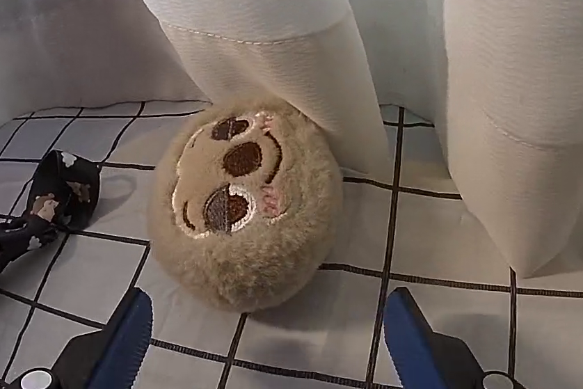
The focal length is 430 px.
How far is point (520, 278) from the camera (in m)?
0.134
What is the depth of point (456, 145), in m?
0.140
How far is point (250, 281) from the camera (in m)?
0.124
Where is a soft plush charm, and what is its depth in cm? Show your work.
Location: (248, 185)
Edge pixels: (189, 289), (304, 116)
Span in pixels = √((304 − 189)² + (289 − 116)²) = 208 px
Physical span ≈ 6.6 cm
Distance = focal length × physical span ÷ span in pixels = 430 × 6.6 ÷ 208 = 13.6 cm
